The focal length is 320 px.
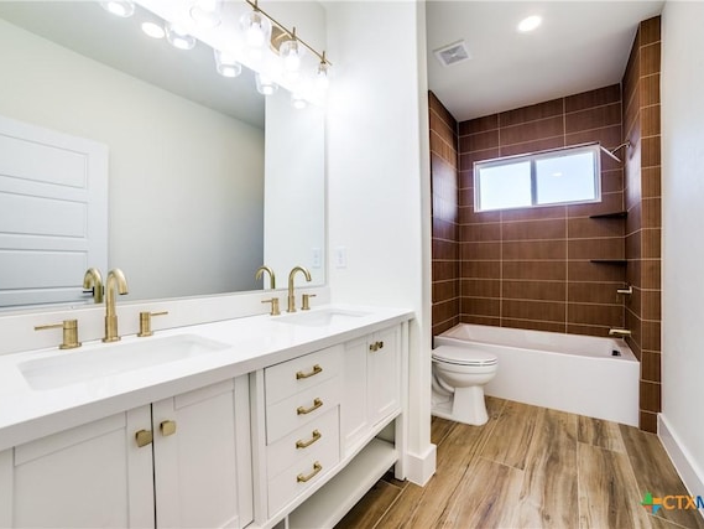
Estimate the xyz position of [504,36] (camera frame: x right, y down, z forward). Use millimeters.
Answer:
(1006, -1506, 2154)

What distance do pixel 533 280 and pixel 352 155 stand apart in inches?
91.1

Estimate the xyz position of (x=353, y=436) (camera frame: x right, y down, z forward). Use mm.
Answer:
(4, 666, 1252)

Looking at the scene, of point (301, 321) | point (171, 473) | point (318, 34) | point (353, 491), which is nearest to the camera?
point (171, 473)

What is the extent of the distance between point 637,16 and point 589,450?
8.48 ft

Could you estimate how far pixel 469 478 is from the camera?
5.21ft

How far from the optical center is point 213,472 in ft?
2.61

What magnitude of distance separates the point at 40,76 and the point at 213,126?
1.83 feet

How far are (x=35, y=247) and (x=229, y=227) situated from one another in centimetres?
66

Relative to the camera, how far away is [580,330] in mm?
2907

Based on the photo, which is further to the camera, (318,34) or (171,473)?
(318,34)

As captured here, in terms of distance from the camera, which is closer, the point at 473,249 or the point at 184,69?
the point at 184,69

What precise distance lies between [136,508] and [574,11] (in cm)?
298

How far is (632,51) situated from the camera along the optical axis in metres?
2.28

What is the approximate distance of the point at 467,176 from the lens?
3403 mm

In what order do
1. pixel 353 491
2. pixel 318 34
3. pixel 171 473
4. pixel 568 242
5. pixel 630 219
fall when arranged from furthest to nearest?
pixel 568 242 → pixel 630 219 → pixel 318 34 → pixel 353 491 → pixel 171 473

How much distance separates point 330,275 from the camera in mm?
1915

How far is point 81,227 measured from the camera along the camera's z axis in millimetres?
1031

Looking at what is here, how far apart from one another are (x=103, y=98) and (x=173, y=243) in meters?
0.53

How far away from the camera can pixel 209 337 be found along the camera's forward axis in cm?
108

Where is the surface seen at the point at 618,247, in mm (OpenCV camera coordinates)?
(2245, -144, 2753)

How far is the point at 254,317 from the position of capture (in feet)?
4.94

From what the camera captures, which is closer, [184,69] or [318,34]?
[184,69]
